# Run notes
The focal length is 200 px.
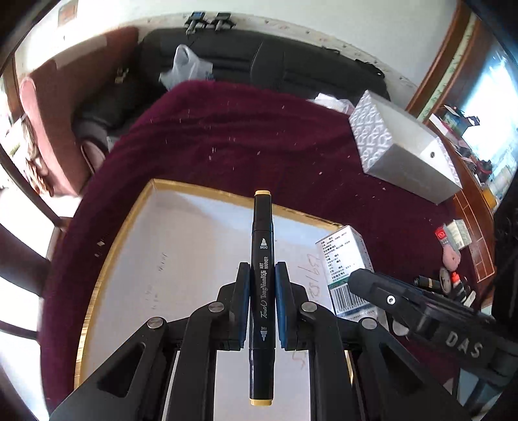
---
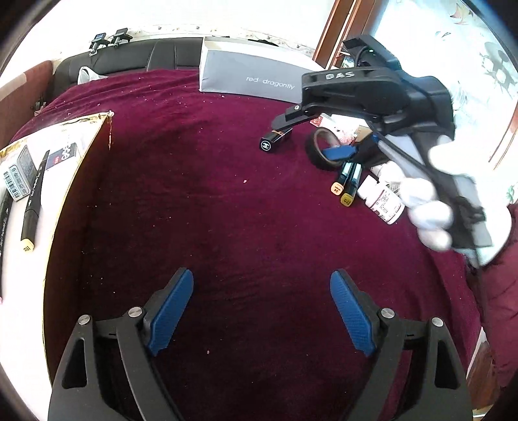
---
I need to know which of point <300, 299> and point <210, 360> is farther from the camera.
Point <300, 299> is further away.
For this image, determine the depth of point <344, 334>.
Looks like 0.116 m.
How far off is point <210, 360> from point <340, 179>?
Estimated: 0.211 m.
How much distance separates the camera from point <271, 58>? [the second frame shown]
Approximately 0.280 m.
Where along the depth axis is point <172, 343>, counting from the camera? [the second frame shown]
It's roughly 0.089 m from the lens.
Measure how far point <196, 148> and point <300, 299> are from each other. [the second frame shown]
Around 0.181 m, point to point.
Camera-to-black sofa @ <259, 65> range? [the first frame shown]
Roughly 0.916 m from the viewpoint.
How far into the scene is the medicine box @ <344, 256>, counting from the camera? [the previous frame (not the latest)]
About 0.172 m from the camera.
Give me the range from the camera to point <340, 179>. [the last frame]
Approximately 0.210 m.
